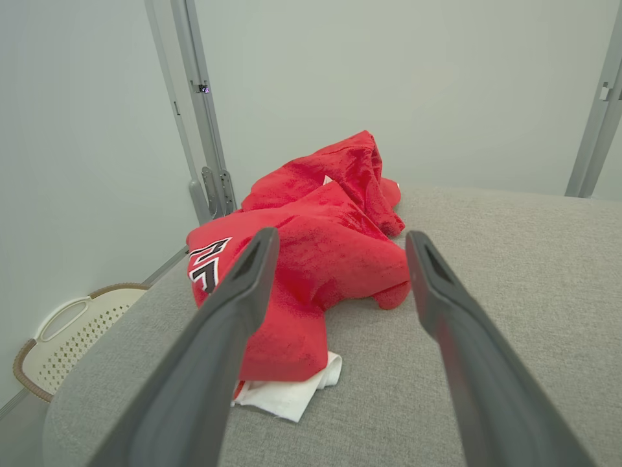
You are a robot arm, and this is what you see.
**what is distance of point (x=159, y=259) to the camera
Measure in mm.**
826 mm, roughly.

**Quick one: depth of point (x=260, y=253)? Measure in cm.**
Around 9.3 cm.

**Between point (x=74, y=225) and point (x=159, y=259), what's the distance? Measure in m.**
About 0.238 m, straight-line.

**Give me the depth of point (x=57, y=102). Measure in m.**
Approximately 0.551 m.

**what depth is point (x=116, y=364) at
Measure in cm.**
The camera is 27.3 cm from point (x=116, y=364).

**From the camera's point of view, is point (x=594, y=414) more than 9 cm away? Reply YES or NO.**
YES.

